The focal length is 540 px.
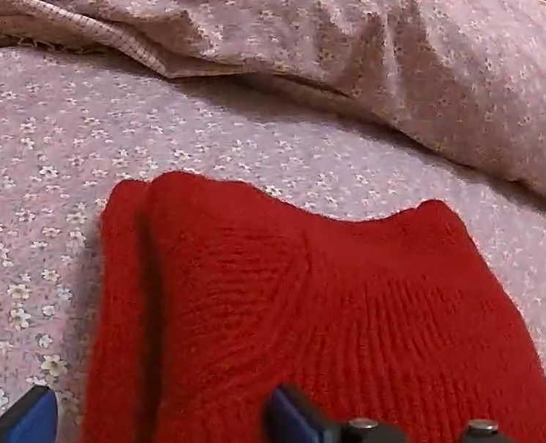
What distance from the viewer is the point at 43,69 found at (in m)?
0.42

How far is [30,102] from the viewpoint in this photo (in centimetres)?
37.9

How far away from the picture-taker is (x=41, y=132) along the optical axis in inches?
14.01

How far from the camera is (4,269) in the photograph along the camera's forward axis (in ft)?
0.83

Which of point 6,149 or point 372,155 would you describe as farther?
point 372,155

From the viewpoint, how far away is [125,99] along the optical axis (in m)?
0.42

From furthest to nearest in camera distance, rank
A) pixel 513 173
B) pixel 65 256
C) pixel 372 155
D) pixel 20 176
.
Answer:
pixel 513 173 > pixel 372 155 > pixel 20 176 > pixel 65 256

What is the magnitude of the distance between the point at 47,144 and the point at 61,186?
0.150 ft

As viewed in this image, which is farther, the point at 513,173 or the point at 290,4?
the point at 513,173

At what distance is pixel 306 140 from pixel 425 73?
5.77 inches

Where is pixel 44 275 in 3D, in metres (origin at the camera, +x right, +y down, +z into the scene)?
(-0.117, 0.027, 0.263)

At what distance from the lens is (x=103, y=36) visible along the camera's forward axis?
442 mm

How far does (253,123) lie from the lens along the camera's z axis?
1.531ft

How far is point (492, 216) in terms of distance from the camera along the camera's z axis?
1.704ft

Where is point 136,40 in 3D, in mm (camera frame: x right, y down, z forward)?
(-114, -162, 454)

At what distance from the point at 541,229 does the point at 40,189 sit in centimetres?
49.7

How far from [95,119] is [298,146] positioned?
0.17m

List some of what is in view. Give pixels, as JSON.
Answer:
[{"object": "red knit garment", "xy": [281, 339]}]
